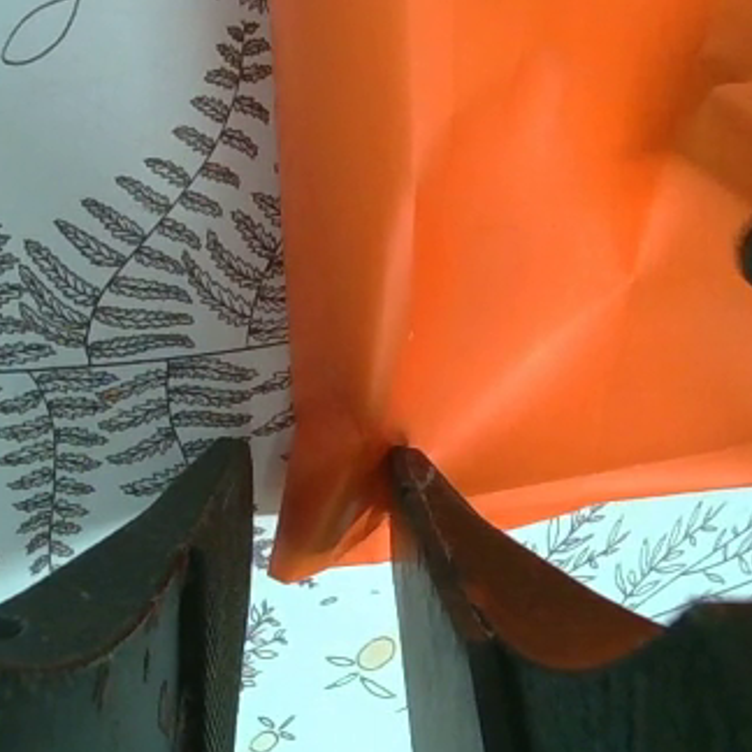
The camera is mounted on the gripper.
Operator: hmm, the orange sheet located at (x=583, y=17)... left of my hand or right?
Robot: Right.
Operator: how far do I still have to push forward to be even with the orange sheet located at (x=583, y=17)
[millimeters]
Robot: 52 mm.
